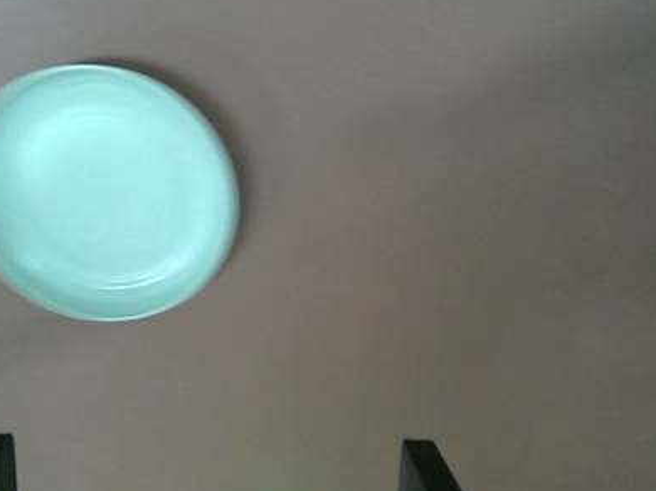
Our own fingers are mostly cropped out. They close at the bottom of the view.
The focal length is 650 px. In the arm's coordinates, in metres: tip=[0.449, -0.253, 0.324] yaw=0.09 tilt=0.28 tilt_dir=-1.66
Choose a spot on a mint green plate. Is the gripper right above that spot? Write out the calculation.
Mint green plate: pixel (95, 177)
Where the gripper would land: (259, 148)
Error right in the picture ~ -0.123 m
Error up in the picture ~ -0.021 m
Picture right, in the arm's axes = (cos(yaw), sin(yaw)) = (cos(0.09), sin(0.09)) = (0.996, 0.090)
Picture up, in the arm's axes = (-sin(yaw), cos(yaw)) = (-0.090, 0.996)
Move = error right * picture right + error up * picture up = -0.123 * (0.996, 0.090) + (-0.021) * (-0.090, 0.996) = (-0.121, -0.032) m
New position = tip + move = (0.449, -0.253) + (-0.121, -0.032) = (0.328, -0.285) m
Length of the move = sqrt((-0.121)**2 + (-0.032)**2) = 0.125 m
Lined up (within 0.02 m)? 0.125 >= 0.02, so no
